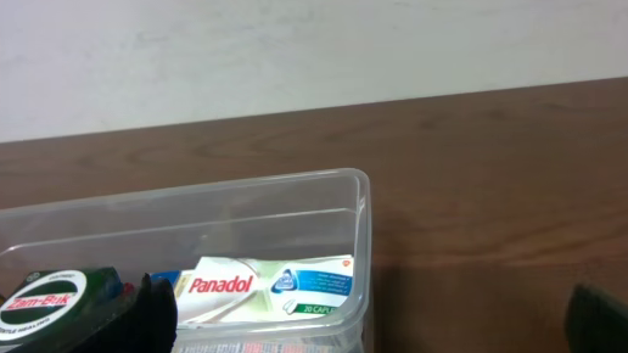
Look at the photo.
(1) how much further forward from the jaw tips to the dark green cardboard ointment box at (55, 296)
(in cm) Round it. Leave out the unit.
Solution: 13
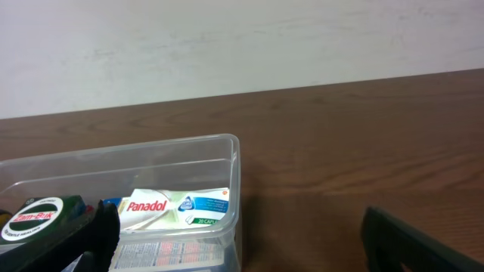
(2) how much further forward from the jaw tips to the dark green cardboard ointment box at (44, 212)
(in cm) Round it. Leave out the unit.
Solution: 13
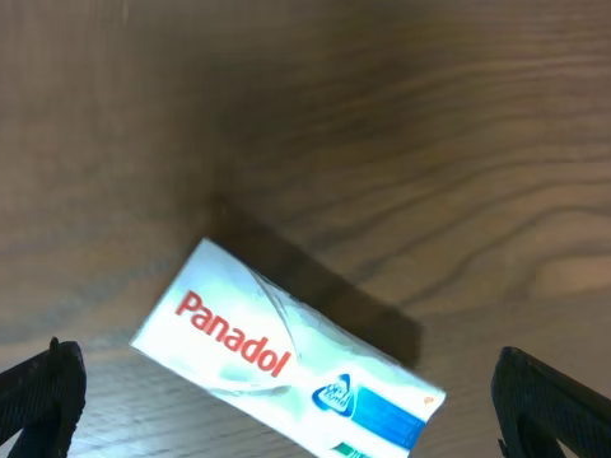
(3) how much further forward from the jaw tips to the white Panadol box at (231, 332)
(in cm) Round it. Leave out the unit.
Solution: 6
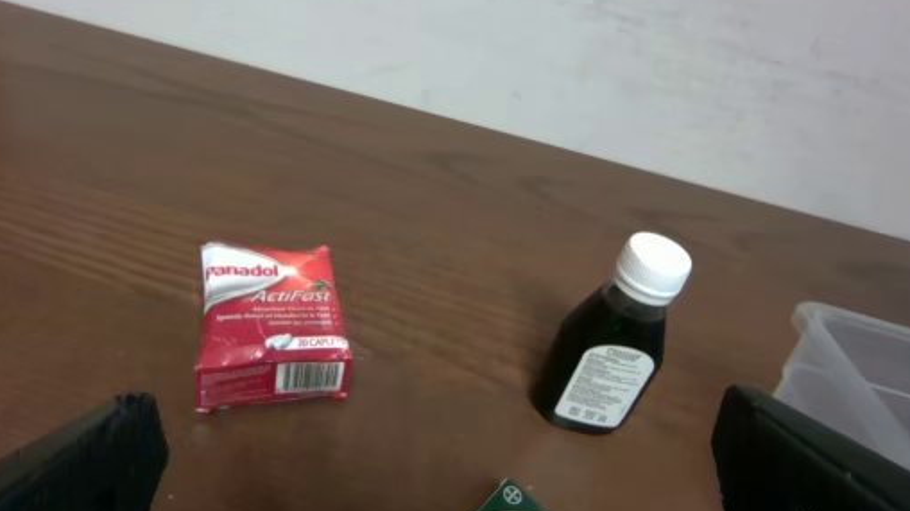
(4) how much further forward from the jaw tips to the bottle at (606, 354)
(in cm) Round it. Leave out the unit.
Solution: 15
